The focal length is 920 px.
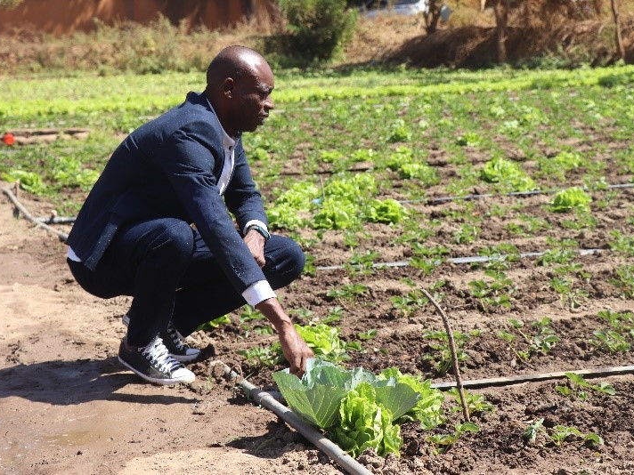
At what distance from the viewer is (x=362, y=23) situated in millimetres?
35288

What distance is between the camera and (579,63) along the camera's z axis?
25865mm

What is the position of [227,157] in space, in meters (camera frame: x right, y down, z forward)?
(-0.43, -0.38, 4.39)

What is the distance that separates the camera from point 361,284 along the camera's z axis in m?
6.02

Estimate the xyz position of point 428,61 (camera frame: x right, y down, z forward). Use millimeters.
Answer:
(3703, -5827, 30334)

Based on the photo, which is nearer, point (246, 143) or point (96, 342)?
point (96, 342)

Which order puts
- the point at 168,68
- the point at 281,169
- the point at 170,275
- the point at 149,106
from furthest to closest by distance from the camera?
the point at 168,68 → the point at 149,106 → the point at 281,169 → the point at 170,275

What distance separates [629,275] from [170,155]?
10.1 feet

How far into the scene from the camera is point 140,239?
427 cm

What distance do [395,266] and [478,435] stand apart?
2.78 m

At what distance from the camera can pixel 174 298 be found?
470 centimetres

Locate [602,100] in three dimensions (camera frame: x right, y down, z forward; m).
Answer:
(4.92, -2.37, 15.75)

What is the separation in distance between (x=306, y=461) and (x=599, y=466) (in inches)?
43.2

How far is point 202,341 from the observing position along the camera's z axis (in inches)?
205

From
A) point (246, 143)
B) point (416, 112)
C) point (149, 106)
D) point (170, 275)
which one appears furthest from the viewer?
point (149, 106)

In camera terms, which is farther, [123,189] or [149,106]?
[149,106]

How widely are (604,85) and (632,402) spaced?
16120 mm

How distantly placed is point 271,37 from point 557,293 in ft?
95.3

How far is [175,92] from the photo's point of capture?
2283 cm

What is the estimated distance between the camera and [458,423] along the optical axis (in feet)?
12.5

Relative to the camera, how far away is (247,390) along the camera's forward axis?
435 centimetres

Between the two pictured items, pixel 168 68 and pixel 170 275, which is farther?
pixel 168 68

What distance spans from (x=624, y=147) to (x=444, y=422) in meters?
7.98
